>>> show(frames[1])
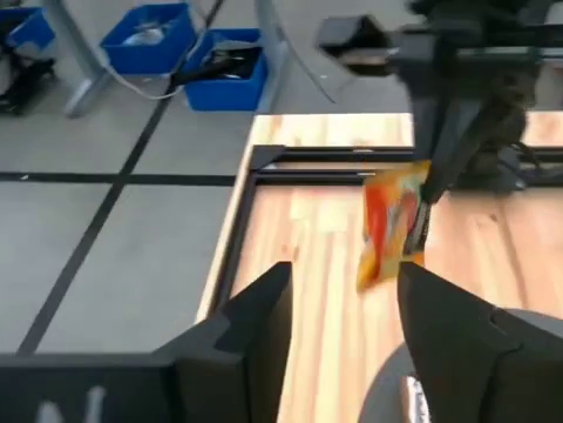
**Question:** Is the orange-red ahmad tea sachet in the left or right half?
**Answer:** right

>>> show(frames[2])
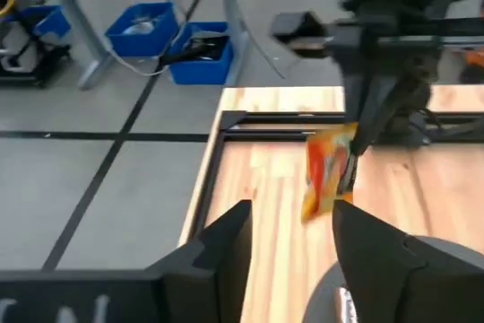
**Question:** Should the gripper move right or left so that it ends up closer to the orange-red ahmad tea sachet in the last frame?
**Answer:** right

